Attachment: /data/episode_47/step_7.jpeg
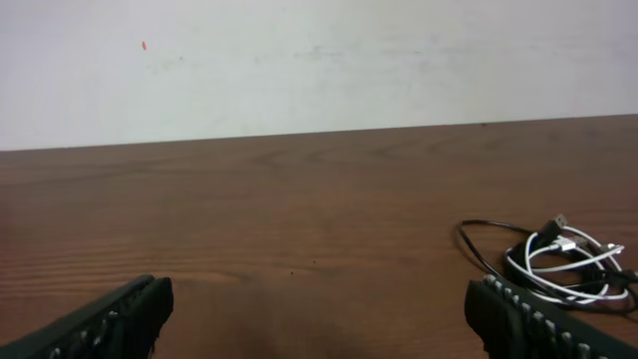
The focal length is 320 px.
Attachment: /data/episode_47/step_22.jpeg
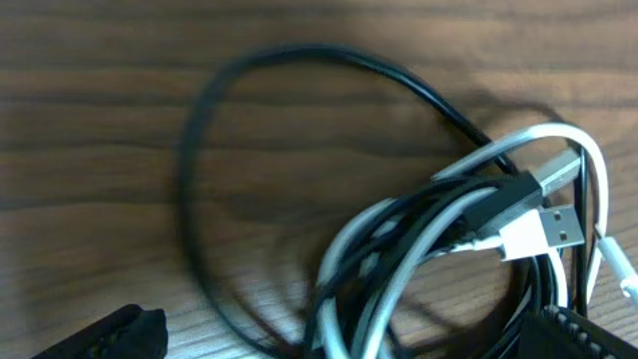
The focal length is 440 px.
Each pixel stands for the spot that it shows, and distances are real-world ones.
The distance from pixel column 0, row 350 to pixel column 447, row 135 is 5.5 inches.
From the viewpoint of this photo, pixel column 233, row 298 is 5.1 inches away.
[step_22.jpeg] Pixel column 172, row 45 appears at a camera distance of 4.9 inches.
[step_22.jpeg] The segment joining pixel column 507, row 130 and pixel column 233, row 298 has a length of 4.3 inches.
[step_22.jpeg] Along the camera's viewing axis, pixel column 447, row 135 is 5.8 inches out.
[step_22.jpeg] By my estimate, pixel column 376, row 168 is 5.5 inches from the camera.
